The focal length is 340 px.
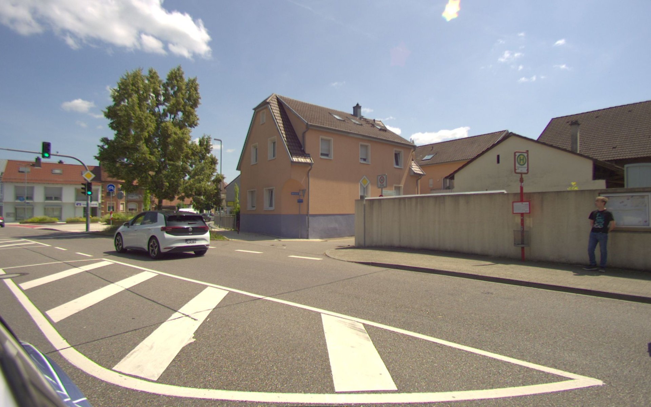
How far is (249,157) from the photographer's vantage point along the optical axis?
2529 centimetres

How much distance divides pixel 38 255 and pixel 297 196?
495 inches

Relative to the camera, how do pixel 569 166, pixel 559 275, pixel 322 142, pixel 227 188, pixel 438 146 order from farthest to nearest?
1. pixel 227 188
2. pixel 438 146
3. pixel 322 142
4. pixel 569 166
5. pixel 559 275

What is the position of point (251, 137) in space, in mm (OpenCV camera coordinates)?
(-5125, -4658, 25035)

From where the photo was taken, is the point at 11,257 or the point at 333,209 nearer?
the point at 11,257

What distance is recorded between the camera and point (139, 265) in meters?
9.88

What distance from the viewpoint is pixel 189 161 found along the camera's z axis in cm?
2107

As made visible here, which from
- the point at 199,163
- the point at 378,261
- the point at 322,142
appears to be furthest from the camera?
the point at 199,163

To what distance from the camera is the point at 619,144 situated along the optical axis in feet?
76.9

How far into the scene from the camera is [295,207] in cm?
2125

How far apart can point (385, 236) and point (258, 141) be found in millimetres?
13764

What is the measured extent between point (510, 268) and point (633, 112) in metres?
27.6

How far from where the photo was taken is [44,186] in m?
52.4

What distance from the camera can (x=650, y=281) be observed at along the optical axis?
23.2 ft

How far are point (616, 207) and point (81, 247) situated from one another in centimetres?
1927

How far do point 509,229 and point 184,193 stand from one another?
1833 cm

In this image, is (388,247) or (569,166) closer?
(388,247)

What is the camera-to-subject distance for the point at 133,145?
67.1ft

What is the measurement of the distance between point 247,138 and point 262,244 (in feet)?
34.2

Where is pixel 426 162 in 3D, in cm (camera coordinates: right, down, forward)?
(1232, -452, 3929)

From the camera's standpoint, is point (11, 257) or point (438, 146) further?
point (438, 146)

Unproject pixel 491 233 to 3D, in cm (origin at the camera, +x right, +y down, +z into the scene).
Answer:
(527, 93, 1040)

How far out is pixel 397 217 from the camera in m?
13.1
